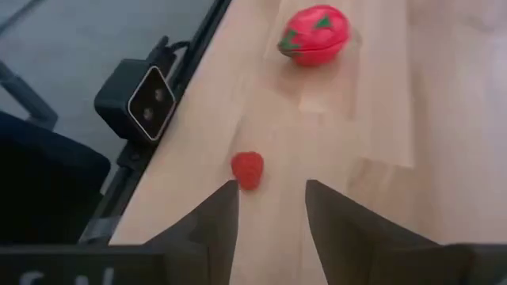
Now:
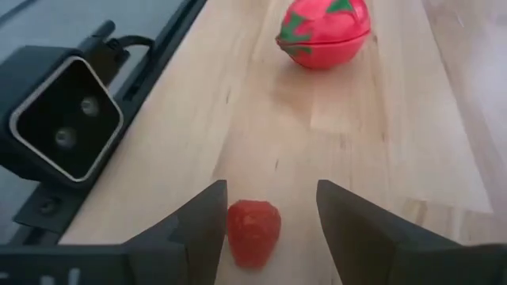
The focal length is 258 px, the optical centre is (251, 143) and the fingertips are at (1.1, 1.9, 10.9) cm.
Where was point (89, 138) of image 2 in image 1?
[158, 114]
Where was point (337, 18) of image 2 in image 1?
[320, 32]
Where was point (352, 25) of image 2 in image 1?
[331, 36]
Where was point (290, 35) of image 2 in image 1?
[287, 44]
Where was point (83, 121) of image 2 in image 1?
[155, 104]
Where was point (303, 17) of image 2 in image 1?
[296, 32]
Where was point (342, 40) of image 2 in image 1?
[324, 47]
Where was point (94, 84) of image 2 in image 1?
[161, 81]
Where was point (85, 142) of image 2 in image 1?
[156, 116]
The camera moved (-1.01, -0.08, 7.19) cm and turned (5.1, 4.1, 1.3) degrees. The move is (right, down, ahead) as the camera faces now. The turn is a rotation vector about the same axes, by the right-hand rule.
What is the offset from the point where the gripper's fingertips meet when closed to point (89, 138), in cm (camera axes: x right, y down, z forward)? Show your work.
Match in image 1: (158, 114)
Lens distortion: small
Without the rotation = (158, 114) rotated by (-5.1, -4.1, -1.3) degrees = (137, 139)
Shift in x = 137 − 89 = 48 px
Pixels from centre = 137 − 251 = -114 px
Depth = (focal length × move right − pixels from centre × move ahead) ÷ shift = (258 × (-1.01) − (-114) × 7.19) ÷ 48 = (-260.58 − (-819.66)) ÷ 48 = 559.08 ÷ 48 = 11.6 cm
Right of the camera = (x − centre x) × depth ÷ focal length = (89 − 251) × 11.6 ÷ 258 = -7.3 cm
Down from the camera = (y − centre y) × depth ÷ focal length = (138 − 143) × 11.6 ÷ 258 = -0.2 cm
From the fingertips = (right, down, depth) − fingertips = (-7.3, -0.2, 11.6) − (1.1, 1.9, 10.9) = (-8.4, -2.1, 0.7) cm
Would the fingertips close on that exact spot? no
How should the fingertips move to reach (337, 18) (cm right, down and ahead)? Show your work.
Match in image 1: (320, 32)
Lens distortion: small
Without the rotation = (320, 32) rotated by (-5.1, -4.1, -1.3) degrees = (296, 59)
Shift in x = 296 − 337 = -41 px
Pixels from centre = 296 − 251 = 45 px
Depth = (focal length × move right − pixels from centre × move ahead) ÷ shift = (258 × (-1.01) − 45 × 7.19) ÷ (-41) = (-260.58 − 323.55) ÷ (-41) = -584.13 ÷ (-41) = 14.2 cm
Right of the camera = (x − centre x) × depth ÷ focal length = (337 − 251) × 14.2 ÷ 258 = 4.7 cm
Down from the camera = (y − centre y) × depth ÷ focal length = (18 − 143) × 14.2 ÷ 258 = -6.9 cm
From the fingertips = (right, down, depth) − fingertips = (4.7, -6.9, 14.2) − (1.1, 1.9, 10.9) = (3.6, -8.8, 3.3) cm
Would the fingertips close on that exact spot? no
